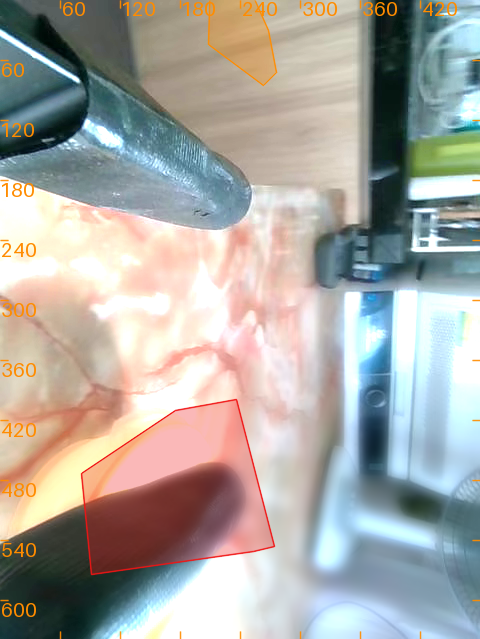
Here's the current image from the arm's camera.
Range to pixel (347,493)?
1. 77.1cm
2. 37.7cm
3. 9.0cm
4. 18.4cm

1. 77.1cm

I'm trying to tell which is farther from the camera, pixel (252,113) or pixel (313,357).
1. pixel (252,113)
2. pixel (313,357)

1. pixel (252,113)

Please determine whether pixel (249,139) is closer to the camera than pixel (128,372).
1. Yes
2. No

2. No

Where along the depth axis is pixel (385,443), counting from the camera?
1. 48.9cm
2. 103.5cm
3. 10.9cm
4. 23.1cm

2. 103.5cm

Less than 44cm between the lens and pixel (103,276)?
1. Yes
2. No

1. Yes

